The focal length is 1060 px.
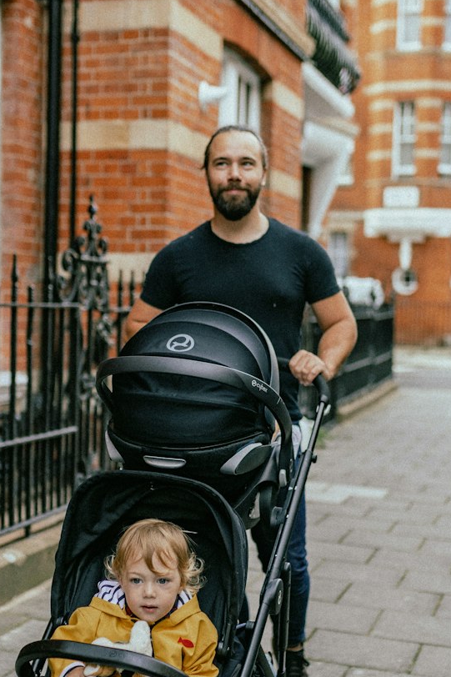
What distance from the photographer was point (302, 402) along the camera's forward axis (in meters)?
11.2

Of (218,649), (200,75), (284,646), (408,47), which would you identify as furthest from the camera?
(408,47)

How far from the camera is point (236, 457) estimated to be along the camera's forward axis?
3.05 metres

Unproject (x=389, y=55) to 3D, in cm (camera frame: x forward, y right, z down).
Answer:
(3063, 469, -808)

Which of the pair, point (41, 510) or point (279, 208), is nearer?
point (41, 510)

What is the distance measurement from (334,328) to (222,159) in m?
0.77

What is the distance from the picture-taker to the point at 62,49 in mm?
7655

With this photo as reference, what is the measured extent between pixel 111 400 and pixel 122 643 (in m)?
0.75

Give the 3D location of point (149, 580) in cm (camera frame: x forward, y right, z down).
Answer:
(280, -20, 64)

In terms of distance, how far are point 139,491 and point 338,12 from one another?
39.7ft

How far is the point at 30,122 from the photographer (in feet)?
24.4

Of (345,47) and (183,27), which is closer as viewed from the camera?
(183,27)

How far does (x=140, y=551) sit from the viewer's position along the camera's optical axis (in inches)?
111

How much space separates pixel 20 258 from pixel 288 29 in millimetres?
4685

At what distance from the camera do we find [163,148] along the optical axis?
7.68 metres

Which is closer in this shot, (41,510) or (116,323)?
(41,510)

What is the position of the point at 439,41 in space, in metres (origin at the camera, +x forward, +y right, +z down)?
(30.54, 6.10, -8.45)

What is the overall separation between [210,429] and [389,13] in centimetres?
2965

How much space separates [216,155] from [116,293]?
4.11 meters

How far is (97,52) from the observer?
7738 millimetres

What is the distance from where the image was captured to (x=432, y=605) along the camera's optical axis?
17.9ft

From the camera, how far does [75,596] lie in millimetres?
3037

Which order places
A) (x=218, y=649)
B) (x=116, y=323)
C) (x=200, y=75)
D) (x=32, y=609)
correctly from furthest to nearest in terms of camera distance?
(x=200, y=75) > (x=116, y=323) > (x=32, y=609) > (x=218, y=649)
